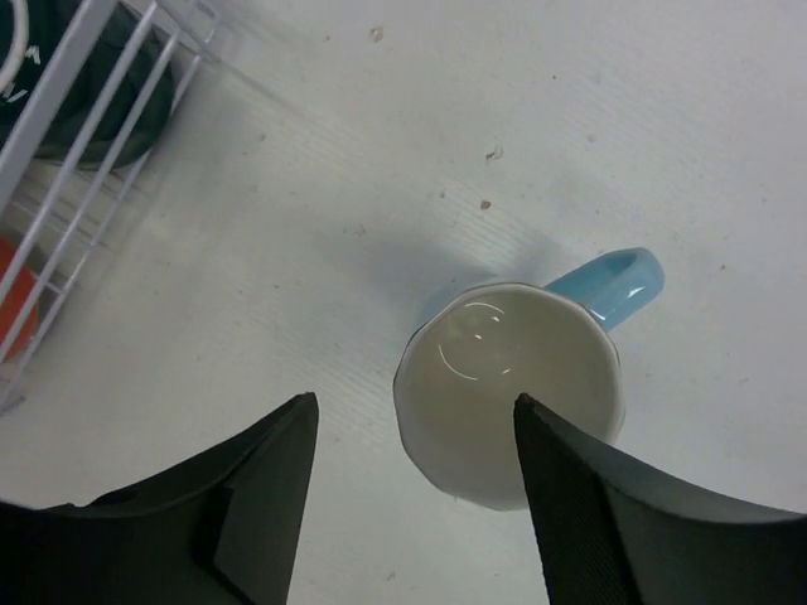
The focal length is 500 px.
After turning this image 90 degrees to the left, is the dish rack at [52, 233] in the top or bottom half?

bottom

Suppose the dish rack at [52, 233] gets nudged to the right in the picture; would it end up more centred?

yes

